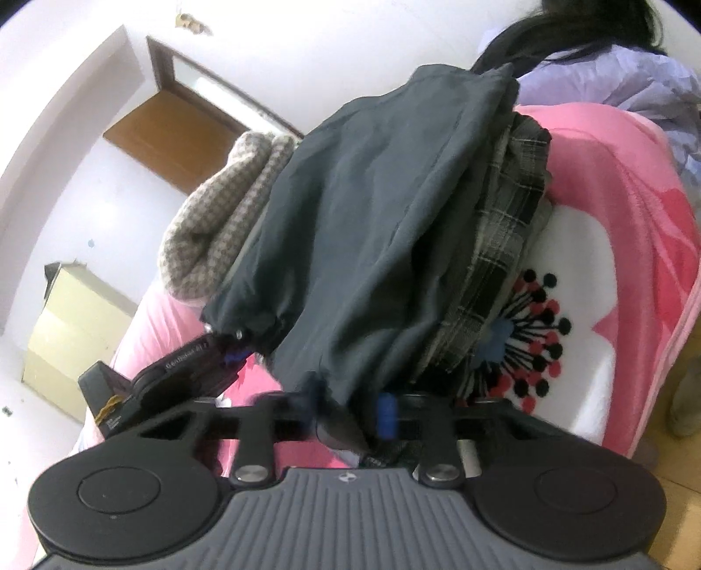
Which sits in front relative to the camera, the spot at pixel (301, 402) or the spot at pixel (350, 36)? The spot at pixel (301, 402)
quick q: the spot at pixel (611, 415) under 10 inches from the cam? Yes
What is the depth separation between the spot at pixel (131, 371) and the spot at pixel (223, 149), the farther of the two? ~65.1 inches
Camera-to-spot at pixel (79, 319) range? ~74.1 inches
distance from camera to the spot at pixel (338, 549)? ~1.6 inches
If you measured straight from the spot at pixel (338, 549) to the spot at pixel (223, 149) with a ruler, what would you get? ~113.1 inches
